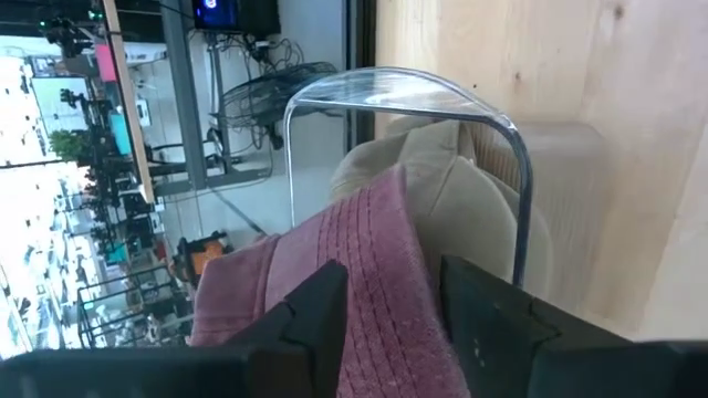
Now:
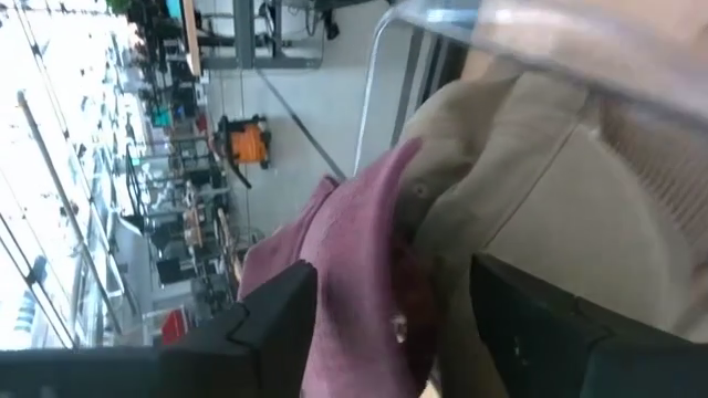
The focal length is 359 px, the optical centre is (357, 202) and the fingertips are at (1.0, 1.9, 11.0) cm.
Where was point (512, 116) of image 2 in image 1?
[410, 160]
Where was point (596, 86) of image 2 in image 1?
[464, 126]
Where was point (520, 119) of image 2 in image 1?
[416, 161]
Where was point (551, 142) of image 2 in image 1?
[440, 173]
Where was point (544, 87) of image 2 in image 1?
[427, 136]
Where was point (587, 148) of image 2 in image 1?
[467, 172]
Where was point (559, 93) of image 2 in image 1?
[439, 137]
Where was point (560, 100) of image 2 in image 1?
[441, 141]
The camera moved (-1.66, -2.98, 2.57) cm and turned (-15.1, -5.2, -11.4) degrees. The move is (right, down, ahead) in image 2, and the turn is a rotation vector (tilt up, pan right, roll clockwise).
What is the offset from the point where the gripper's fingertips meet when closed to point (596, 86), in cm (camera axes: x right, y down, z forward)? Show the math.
In image 1: (464, 126)
Lens distortion: small
Corrected for the turn = (464, 126) rotated by (15.1, 5.2, 11.4) degrees = (537, 45)
Parallax in x = 537 - 596 = -59 px
Pixels from centre = 537 - 357 = 180 px
Depth = (focal length · move right - pixels from centre · move ahead) / parallax = (359 · (-1.66) - 180 · 2.57) / (-59) = (-595.94 - 462.6) / (-59) = -1058.54 / (-59) = 17.9 cm
Right of the camera ≈ 12.1 cm
Down from the camera ≈ -5.9 cm
Offset = (right, down, depth) - fingertips = (12.1, -5.9, 17.9) - (1.0, 1.9, 11.0) = (11.1, -7.8, 6.9) cm
Would the fingertips close on that exact spot? no
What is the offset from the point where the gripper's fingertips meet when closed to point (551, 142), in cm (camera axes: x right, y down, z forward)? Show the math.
In image 1: (440, 173)
Lens distortion: small
Corrected for the turn = (440, 173) rotated by (15.1, 5.2, 11.4) degrees = (495, 94)
Parallax in x = 495 - 551 = -56 px
Pixels from centre = 495 - 357 = 138 px
Depth = (focal length · move right - pixels from centre · move ahead) / parallax = (359 · (-1.66) - 138 · 2.57) / (-56) = (-595.94 - 354.66) / (-56) = -950.6 / (-56) = 17.0 cm
Right of the camera = (x - centre x) · depth / focal length = (551 - 357) · 17.0 / 359 = 9.2 cm
Down from the camera = (y - centre y) · depth / focal length = (142 - 202) · 17.0 / 359 = -2.8 cm
Offset = (right, down, depth) - fingertips = (9.2, -2.8, 17.0) - (1.0, 1.9, 11.0) = (8.2, -4.7, 6.0) cm
Would the fingertips close on that exact spot? no
